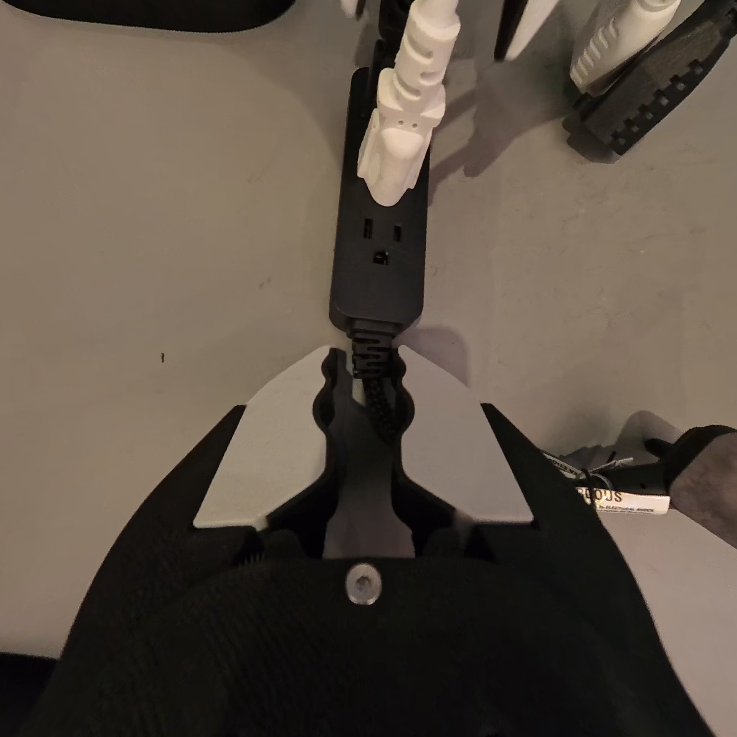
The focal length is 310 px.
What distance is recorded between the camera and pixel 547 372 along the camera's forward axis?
148mm

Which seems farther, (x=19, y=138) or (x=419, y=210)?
(x=19, y=138)

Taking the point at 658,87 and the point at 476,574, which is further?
the point at 658,87

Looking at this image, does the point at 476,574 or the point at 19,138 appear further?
the point at 19,138

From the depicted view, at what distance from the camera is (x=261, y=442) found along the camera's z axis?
82 mm

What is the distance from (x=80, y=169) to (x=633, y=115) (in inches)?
10.73

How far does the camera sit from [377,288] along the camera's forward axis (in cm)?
12.6

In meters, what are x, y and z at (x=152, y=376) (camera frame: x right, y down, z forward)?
(-0.101, 0.004, 0.145)

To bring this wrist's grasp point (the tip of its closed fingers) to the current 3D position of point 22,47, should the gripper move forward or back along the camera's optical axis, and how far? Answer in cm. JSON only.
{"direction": "forward", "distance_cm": 2.6}

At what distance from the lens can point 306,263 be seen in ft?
0.51

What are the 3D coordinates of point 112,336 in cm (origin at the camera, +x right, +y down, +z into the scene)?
(-12.2, -1.5, 14.8)

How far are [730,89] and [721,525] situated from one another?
0.23 m

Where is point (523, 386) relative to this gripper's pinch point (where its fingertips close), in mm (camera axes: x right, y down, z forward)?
(74, 15, 1)

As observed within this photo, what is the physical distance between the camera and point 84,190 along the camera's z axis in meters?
0.16

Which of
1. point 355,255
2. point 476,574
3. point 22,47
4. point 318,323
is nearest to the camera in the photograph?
point 476,574

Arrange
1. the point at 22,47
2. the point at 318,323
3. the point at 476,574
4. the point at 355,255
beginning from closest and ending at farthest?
the point at 476,574 → the point at 355,255 → the point at 318,323 → the point at 22,47

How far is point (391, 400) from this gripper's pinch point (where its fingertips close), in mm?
24

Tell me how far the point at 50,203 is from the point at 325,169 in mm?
141

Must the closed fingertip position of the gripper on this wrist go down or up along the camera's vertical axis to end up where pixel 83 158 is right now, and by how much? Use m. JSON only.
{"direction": "up", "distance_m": 0.103}

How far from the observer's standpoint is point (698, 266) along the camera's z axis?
0.16 m

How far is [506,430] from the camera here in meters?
0.09

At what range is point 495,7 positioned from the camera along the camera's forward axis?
179 mm

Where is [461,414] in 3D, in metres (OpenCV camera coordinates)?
(0.027, 0.014, 0.091)

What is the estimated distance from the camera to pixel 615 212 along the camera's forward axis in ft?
0.53

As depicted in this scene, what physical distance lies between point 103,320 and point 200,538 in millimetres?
141

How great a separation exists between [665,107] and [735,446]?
14.8 cm

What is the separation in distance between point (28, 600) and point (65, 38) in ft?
0.94
